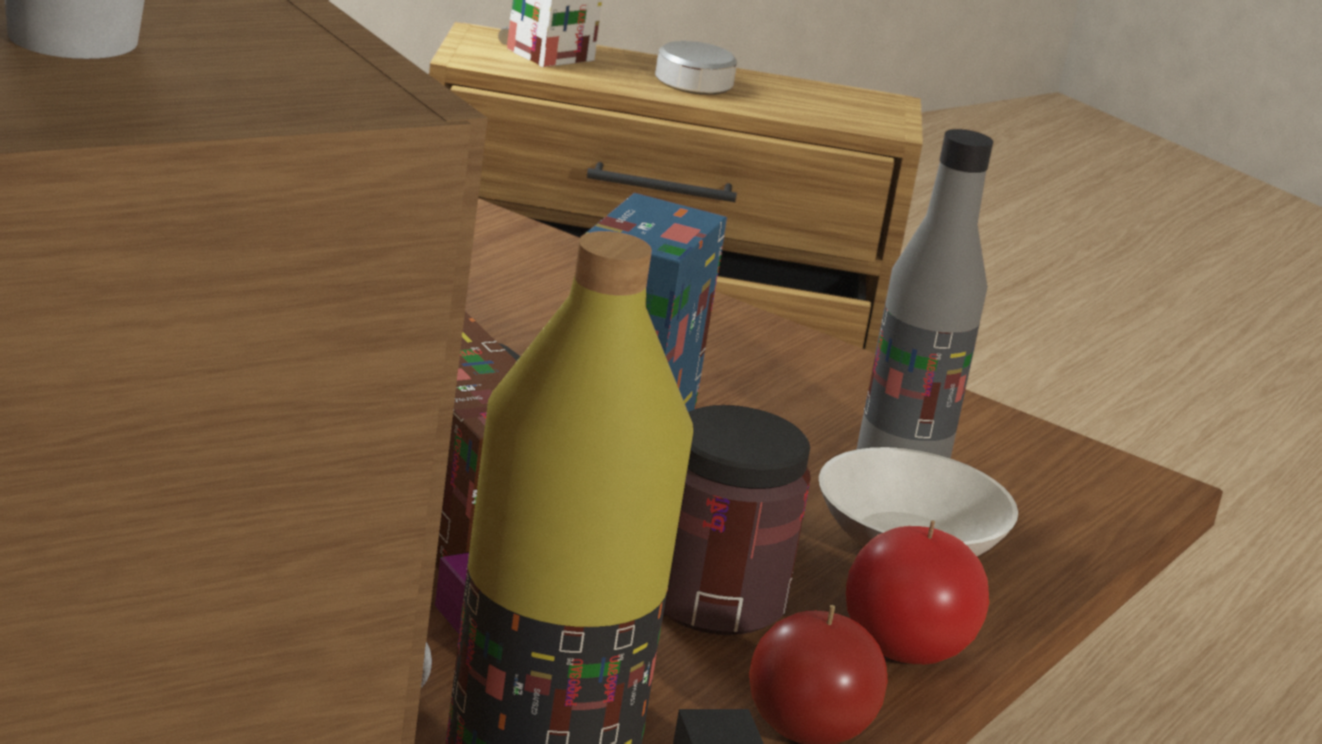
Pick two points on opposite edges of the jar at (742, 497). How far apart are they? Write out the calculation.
Physical span ~ 12.6 cm
Edge pixels: (726, 633), (754, 408)
Span in pixels = sqrt((754 - 726)**2 + (633 - 408)**2) = 227 px
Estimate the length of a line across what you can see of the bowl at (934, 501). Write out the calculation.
Physical span ~ 11.8 cm
Edge pixels: (822, 493), (1016, 507)
Span in pixels = sqrt((1016 - 822)**2 + (507 - 493)**2) = 195 px
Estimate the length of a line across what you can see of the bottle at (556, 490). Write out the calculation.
Physical span ~ 8.6 cm
Edge pixels: (478, 481), (680, 506)
Span in pixels = sqrt((680 - 478)**2 + (506 - 481)**2) = 204 px
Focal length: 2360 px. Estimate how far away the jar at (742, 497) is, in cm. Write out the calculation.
Distance from the camera = focal length * physical span / span in pixels = 2360 * 12.6 / 227 = 131.0 cm
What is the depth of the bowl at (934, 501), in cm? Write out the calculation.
Distance from the camera = focal length * physical span / span in pixels = 2360 * 11.8 / 195 = 142.8 cm
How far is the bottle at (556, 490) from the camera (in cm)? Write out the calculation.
Distance from the camera = focal length * physical span / span in pixels = 2360 * 8.6 / 204 = 99.5 cm
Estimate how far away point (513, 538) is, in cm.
98.8
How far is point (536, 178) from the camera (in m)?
2.526
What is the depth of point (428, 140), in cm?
82.2
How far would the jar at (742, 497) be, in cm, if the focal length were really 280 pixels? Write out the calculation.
Distance from the camera = focal length * physical span / span in pixels = 280 * 12.6 / 227 = 15.5 cm
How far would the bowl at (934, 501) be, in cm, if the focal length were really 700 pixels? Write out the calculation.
Distance from the camera = focal length * physical span / span in pixels = 700 * 11.8 / 195 = 42.4 cm
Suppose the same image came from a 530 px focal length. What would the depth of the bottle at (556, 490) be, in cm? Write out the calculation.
Distance from the camera = focal length * physical span / span in pixels = 530 * 8.6 / 204 = 22.3 cm
